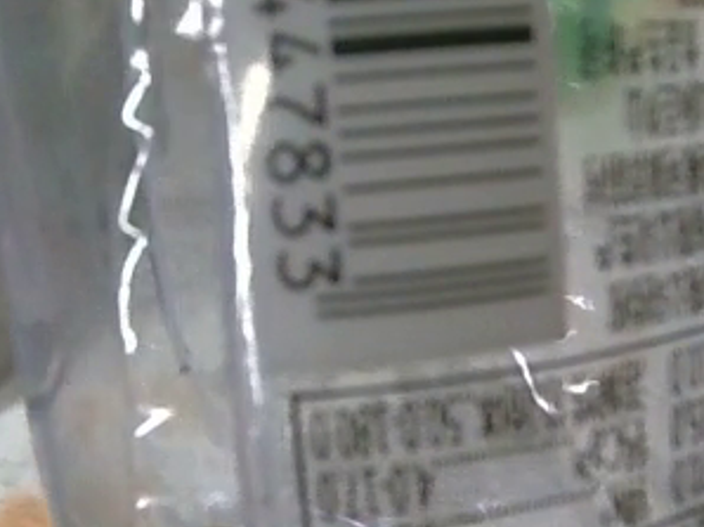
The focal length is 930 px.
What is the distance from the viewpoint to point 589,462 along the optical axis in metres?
0.057

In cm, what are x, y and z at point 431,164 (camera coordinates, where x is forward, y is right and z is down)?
(5.3, 0.5, -0.6)

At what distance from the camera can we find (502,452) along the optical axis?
0.055 meters

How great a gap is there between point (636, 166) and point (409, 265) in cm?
1.6

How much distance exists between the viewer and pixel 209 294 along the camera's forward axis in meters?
0.058

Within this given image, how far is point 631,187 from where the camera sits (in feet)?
0.187

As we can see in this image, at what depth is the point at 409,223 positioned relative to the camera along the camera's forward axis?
53 millimetres

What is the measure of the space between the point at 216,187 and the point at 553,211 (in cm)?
2.0

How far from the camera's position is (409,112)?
0.053 metres

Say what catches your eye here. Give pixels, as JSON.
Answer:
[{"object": "clear barcoded bottle", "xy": [426, 140]}]

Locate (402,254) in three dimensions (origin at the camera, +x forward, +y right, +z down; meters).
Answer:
(0.053, 0.003, -0.001)

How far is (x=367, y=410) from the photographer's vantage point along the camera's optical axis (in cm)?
5.4

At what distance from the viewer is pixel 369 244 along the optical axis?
5.3 centimetres
